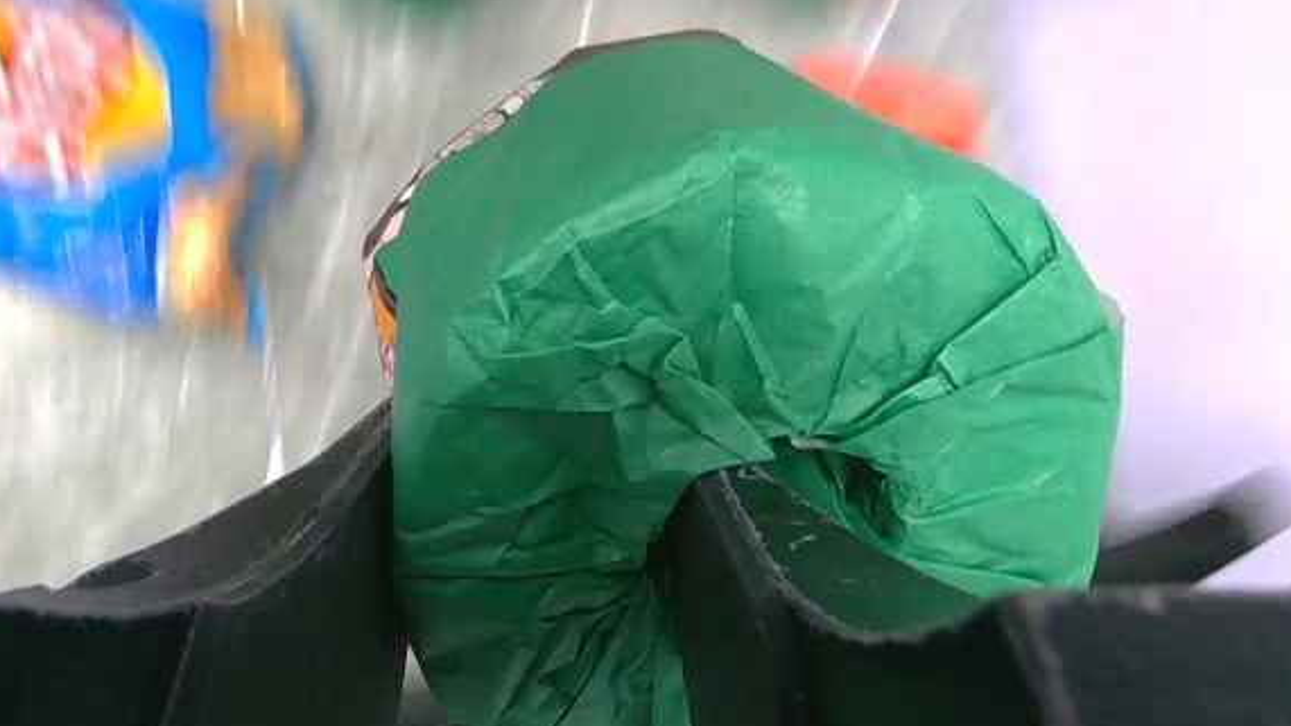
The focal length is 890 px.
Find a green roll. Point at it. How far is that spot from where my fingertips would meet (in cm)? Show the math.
Where the fingertips would meet: pixel (554, 418), depth ≈ 14.9 cm
Green roll: pixel (686, 268), depth ≈ 10.5 cm
Ahead = object depth − fingertip depth = 10.5 − 14.9 = -4.4 cm
Right of the fingertips ≈ 1.7 cm
Down from the fingertips ≈ -2.3 cm
Distance = √(ahead² + right² + down²) = √((-4.4)² + 1.7² + (-2.3)²) = 5.2 cm
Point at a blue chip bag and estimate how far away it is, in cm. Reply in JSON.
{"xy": [87, 121], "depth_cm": 35.8}
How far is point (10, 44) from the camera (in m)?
0.358
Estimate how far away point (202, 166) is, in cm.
37.0
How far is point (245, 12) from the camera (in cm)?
41.8
